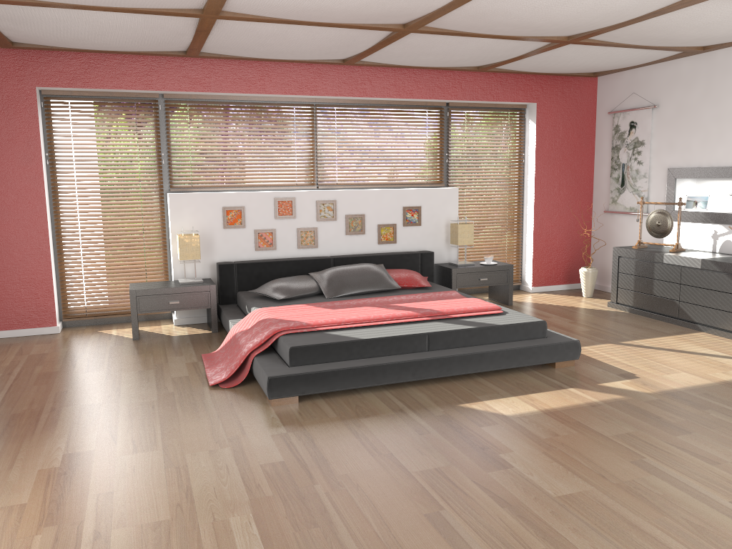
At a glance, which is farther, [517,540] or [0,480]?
[0,480]

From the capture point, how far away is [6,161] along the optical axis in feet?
17.3

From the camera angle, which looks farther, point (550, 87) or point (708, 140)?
point (550, 87)

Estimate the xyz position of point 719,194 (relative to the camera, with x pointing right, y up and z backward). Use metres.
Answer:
(3.37, 0.77, -6.04)

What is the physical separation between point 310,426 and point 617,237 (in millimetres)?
4894

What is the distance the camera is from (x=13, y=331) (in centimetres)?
545

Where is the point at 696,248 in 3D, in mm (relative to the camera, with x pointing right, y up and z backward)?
(3139, 248, -6019)

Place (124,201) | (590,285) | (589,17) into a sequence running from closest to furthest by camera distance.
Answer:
(589,17), (124,201), (590,285)

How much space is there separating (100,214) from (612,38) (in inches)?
181

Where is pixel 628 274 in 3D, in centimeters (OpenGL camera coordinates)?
(253, 0, -611)

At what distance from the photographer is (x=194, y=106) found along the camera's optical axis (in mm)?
5887

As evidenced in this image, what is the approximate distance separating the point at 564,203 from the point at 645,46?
224cm

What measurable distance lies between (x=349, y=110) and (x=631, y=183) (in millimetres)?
3085

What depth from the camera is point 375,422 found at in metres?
3.45

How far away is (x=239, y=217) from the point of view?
5887mm

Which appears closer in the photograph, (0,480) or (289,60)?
(0,480)

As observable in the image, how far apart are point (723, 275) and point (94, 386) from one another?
15.8ft

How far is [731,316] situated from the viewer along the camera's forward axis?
5.06 meters

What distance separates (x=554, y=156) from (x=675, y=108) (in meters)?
1.32

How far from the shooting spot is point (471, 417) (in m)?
3.49

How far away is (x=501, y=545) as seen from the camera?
227cm

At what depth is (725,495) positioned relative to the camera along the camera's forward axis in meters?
2.61

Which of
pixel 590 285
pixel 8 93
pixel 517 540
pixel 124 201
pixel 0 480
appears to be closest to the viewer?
pixel 517 540
